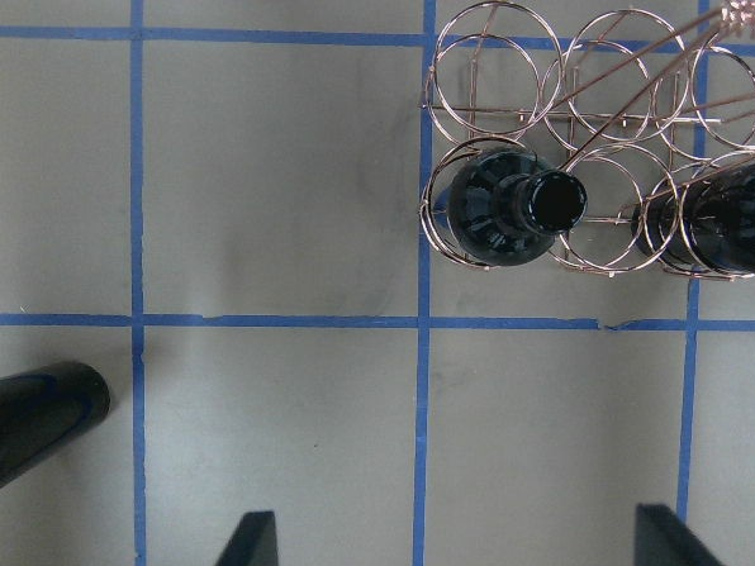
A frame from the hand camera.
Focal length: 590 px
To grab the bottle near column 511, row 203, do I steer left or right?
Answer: Right
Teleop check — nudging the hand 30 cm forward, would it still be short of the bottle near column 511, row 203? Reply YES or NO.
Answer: NO
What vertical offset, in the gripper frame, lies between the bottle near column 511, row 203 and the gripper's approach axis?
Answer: 9.6 cm up
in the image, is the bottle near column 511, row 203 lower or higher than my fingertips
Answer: Higher
